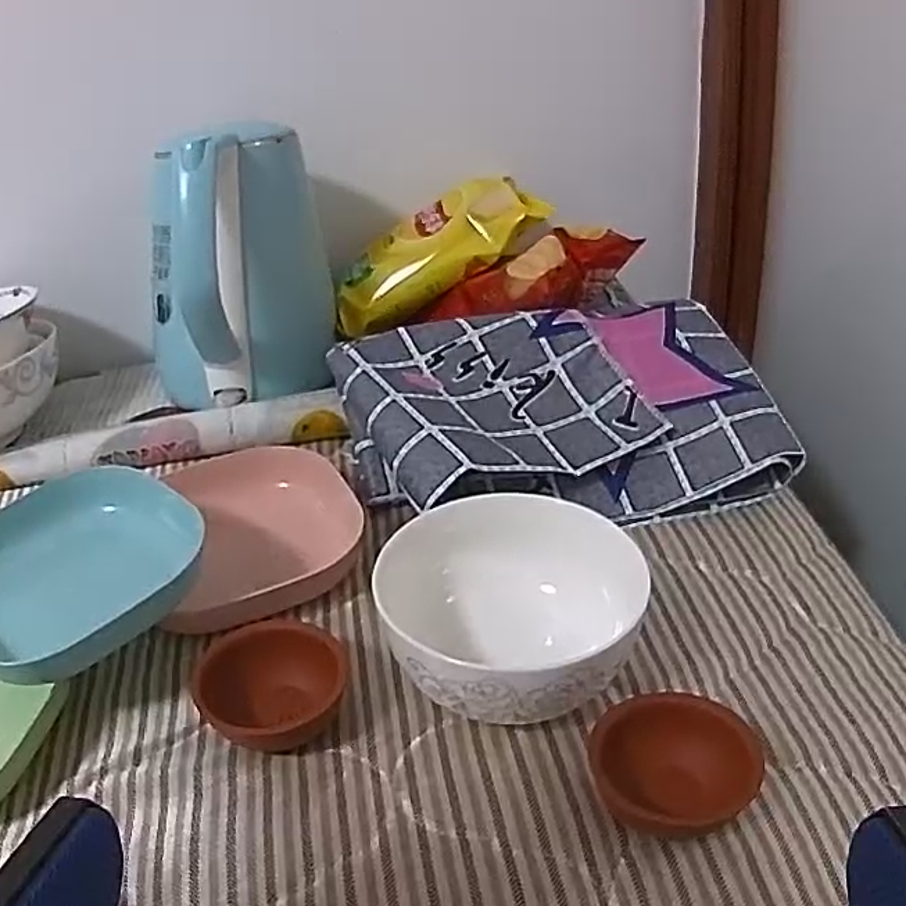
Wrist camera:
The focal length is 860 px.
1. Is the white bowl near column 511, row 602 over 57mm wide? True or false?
True
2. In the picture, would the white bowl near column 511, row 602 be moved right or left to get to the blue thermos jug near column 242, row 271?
Left
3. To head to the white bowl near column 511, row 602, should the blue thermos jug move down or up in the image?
Down
